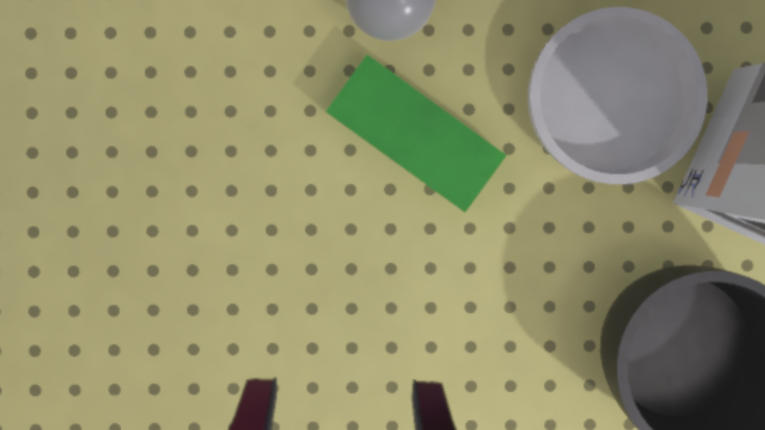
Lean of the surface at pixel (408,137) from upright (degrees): 90
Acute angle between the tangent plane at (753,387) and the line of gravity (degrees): 13
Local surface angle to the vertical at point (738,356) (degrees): 90
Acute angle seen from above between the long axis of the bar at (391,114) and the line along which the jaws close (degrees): 34
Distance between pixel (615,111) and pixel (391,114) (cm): 10.8
